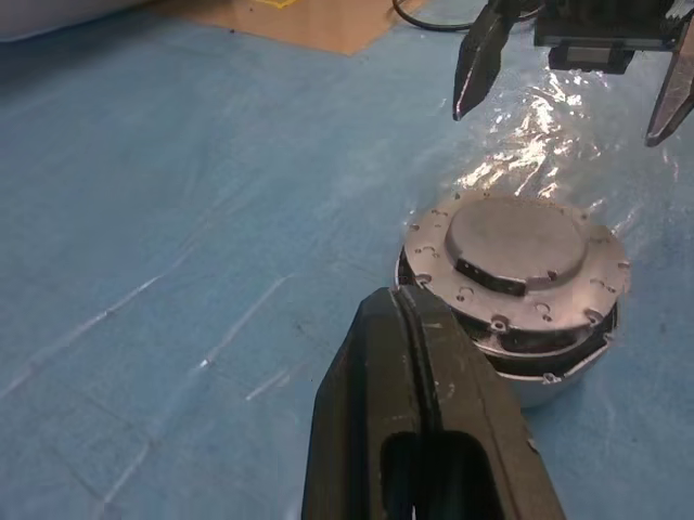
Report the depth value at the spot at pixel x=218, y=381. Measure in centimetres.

18 centimetres

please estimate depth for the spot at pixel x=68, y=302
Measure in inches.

8 inches

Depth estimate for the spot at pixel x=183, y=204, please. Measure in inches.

11 inches

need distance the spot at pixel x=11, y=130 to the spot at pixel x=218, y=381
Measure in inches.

12 inches

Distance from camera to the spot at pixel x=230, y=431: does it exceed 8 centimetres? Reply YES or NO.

YES

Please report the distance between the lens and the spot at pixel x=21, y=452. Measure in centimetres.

16 centimetres

